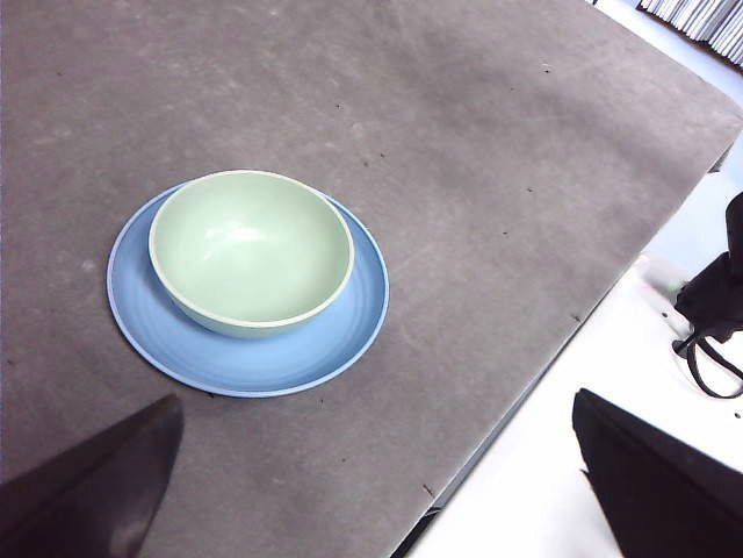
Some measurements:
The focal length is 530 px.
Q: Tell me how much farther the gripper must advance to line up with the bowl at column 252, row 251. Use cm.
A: I'd say 30.6 cm.
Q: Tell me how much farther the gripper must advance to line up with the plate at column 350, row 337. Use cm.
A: I'd say 25.6 cm.
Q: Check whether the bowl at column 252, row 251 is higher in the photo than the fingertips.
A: Yes.
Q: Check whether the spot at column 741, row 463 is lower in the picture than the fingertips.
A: Yes.
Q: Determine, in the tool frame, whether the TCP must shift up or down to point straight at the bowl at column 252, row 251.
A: Move down.
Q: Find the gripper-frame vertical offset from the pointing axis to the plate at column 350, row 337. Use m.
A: It's 0.111 m down in the gripper's frame.
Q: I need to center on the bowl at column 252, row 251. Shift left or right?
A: Left, no doubt.
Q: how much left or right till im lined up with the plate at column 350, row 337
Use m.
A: Estimate: 0.024 m left.
